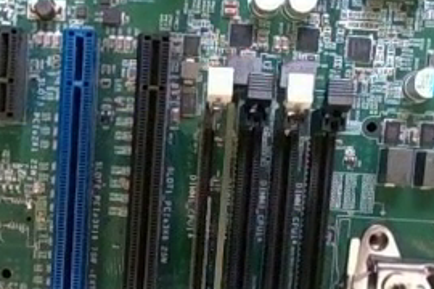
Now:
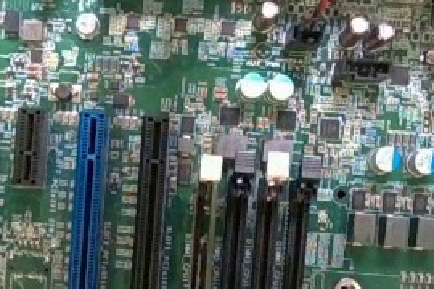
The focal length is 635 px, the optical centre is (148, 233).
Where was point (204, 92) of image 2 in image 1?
[211, 6]
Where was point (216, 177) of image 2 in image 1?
[226, 104]
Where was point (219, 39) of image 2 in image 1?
out of view
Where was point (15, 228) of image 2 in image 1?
out of view
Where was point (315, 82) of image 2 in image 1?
out of view
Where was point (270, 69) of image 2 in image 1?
out of view
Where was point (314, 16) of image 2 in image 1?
out of view
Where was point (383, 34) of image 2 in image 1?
out of view
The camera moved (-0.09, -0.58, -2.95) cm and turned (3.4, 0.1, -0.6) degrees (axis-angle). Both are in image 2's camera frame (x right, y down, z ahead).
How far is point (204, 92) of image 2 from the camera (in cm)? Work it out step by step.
Same point in image 1: (211, 6)
Lens distortion: small
Corrected for the turn = (211, 6) rotated by (-3.4, -0.1, 0.6) degrees = (211, 48)
Disparity in y = 48 − 92 = -44 px
Pixels from centre = 48 − 233 = -185 px
Depth = (focal length × move down − pixels from centre × move ahead) ÷ disparity = (635 × (-0.58) − (-185) × (-2.95)) ÷ (-44) = (-368.3 − 545.75) ÷ (-44) = -914.05 ÷ (-44) = 20.8 cm
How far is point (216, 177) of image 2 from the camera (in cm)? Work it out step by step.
Same point in image 1: (226, 104)
Lens distortion: small
Corrected for the turn = (226, 104) rotated by (-3.4, -0.1, 0.6) degrees = (225, 144)
Disparity in y = 144 − 177 = -33 px
Pixels from centre = 144 − 233 = -89 px
Depth = (focal length × move down − pixels from centre × move ahead) ÷ disparity = (635 × (-0.58) − (-89) × (-2.95)) ÷ (-33) = (-368.3 − 262.55) ÷ (-33) = -630.85 ÷ (-33) = 19.1 cm
